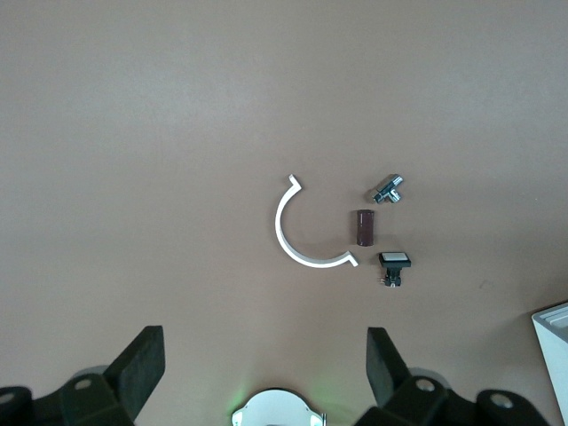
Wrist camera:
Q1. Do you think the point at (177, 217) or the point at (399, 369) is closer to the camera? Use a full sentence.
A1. Depth-wise, of the point at (177, 217) and the point at (399, 369), the nearer is the point at (399, 369).

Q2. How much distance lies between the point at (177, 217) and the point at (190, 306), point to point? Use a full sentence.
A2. The real-world distance between the point at (177, 217) and the point at (190, 306) is approximately 0.180 metres.

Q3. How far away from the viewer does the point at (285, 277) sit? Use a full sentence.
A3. The image puts the point at (285, 277) at a depth of 0.654 metres.

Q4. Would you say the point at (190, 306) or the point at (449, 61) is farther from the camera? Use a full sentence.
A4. Of the pair the point at (190, 306) and the point at (449, 61), the one farther out is the point at (190, 306).

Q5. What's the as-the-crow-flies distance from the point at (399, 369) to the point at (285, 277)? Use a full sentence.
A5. The Euclidean distance from the point at (399, 369) to the point at (285, 277) measures 0.542 metres.

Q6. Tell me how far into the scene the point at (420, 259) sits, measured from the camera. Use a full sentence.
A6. From the lens, the point at (420, 259) is about 0.633 metres away.

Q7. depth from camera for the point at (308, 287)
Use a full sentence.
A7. The point at (308, 287) has a depth from the camera of 0.656 metres.

